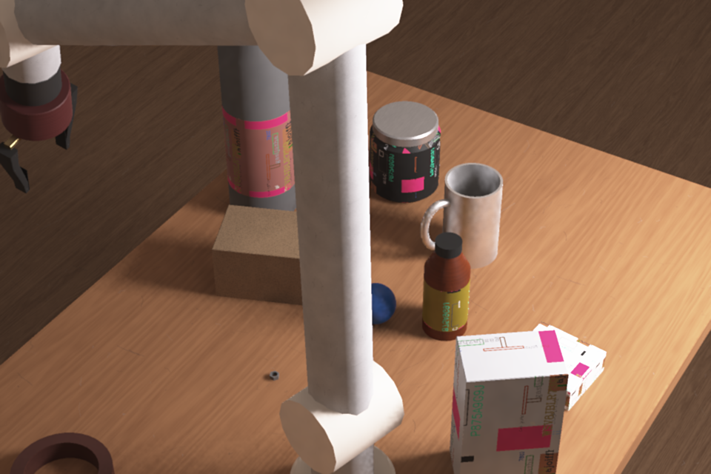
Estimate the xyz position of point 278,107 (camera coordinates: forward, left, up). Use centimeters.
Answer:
(165.0, 9.1, 15.3)

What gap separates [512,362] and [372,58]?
2.098m

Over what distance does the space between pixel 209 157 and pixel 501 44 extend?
812 millimetres

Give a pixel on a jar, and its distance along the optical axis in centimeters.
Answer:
(404, 152), 172.1 centimeters

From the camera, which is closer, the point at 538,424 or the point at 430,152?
the point at 538,424

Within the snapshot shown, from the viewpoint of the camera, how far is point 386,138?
172.0 cm

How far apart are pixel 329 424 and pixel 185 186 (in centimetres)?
174.5

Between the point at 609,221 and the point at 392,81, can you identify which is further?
the point at 392,81

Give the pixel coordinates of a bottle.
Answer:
(446,289)

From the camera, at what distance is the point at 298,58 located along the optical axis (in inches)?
40.69

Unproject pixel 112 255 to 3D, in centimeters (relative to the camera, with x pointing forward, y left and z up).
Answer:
(279.8, 48.9, -3.6)

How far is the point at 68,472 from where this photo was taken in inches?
56.72

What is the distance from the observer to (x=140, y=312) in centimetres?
162.5

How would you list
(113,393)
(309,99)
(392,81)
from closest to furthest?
1. (309,99)
2. (113,393)
3. (392,81)

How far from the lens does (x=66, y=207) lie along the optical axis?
9.565 feet

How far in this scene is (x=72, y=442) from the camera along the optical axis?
1441mm

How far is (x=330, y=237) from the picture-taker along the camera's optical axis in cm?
115.8

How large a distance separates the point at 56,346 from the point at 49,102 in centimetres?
28.3

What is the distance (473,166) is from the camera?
5.457 feet
